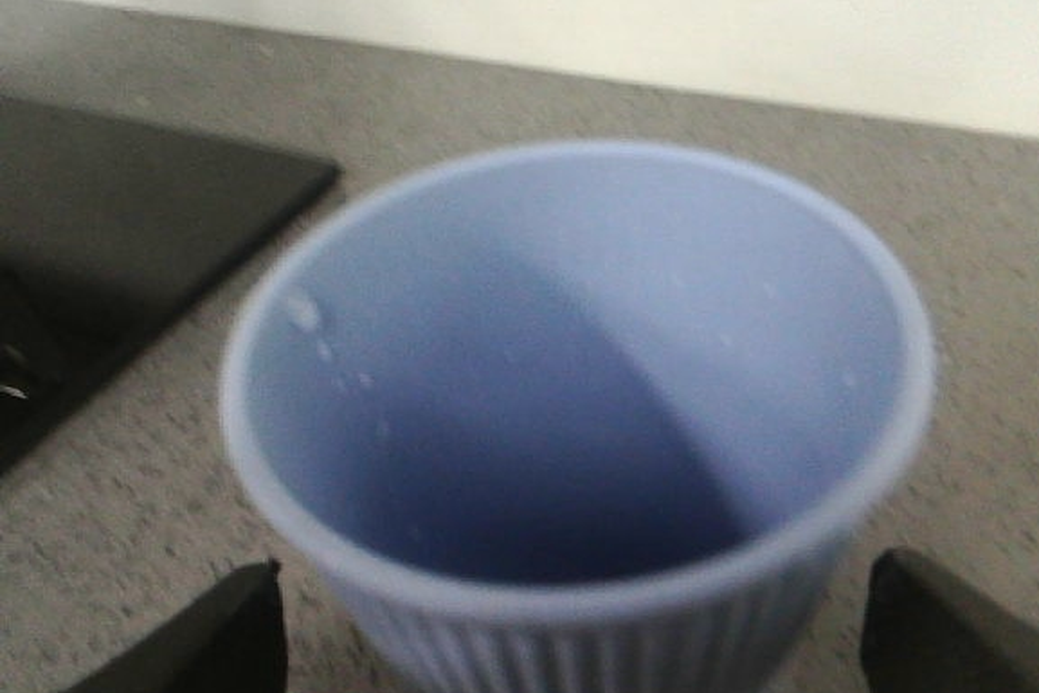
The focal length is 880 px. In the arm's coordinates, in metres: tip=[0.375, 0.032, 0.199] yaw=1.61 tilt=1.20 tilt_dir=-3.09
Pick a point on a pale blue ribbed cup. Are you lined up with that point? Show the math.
Pale blue ribbed cup: at (577, 418)
Where the gripper would land, going straight down: below the picture
Gap right in the picture ≈ -0.001 m
Gap up in the picture ≈ 0.046 m
Picture right, in the arm's axes = (cos(yaw), sin(yaw)) = (cos(1.61), sin(1.61)) = (-0.039, 0.999)
Picture up, in the arm's axes = (-sin(yaw), cos(yaw)) = (-0.999, -0.039)
Move = gap right × picture right + gap up × picture up = -0.001 × (-0.039, 0.999) + 0.046 × (-0.999, -0.039) = (-0.046, -0.003) m
Goal = tip + move = (0.375, 0.032) + (-0.046, -0.003) = (0.329, 0.029) m
Length of the move = √((-0.046)² + (-0.003)²) = 0.046 m
Lined up (within 0.02 m)? 0.046 ≥ 0.02, so no
